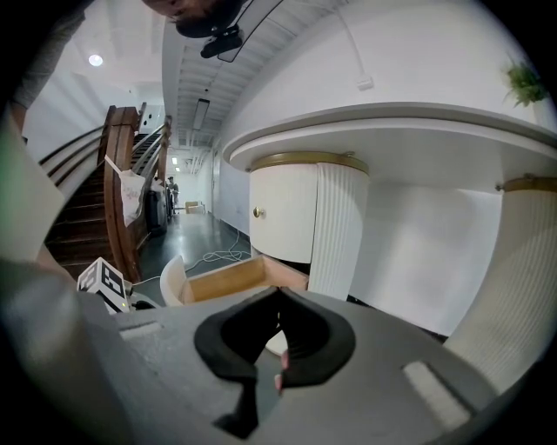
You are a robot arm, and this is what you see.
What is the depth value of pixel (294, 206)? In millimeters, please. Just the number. 290
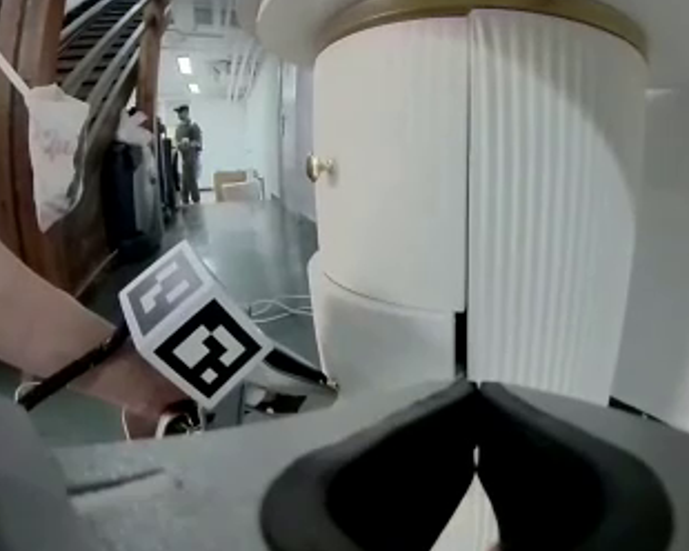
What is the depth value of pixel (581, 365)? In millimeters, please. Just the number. 269
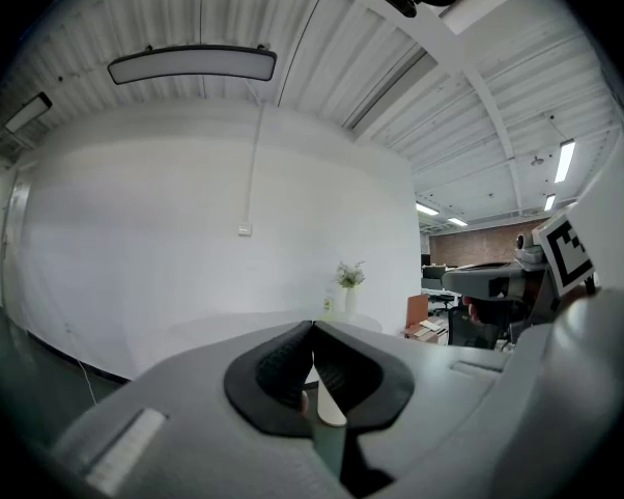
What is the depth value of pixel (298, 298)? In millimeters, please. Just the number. 1131
